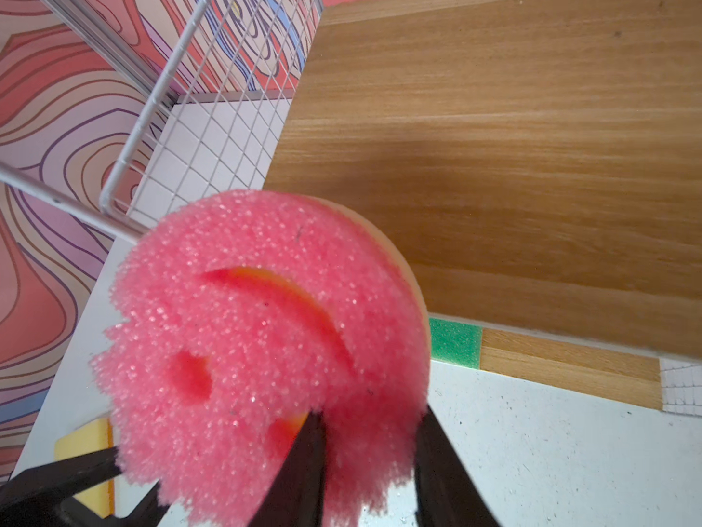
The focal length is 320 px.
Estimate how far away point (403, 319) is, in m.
0.088
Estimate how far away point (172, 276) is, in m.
0.096
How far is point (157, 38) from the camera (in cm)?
56.9
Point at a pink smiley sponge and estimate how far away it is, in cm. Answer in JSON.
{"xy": [246, 340], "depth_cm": 9.2}
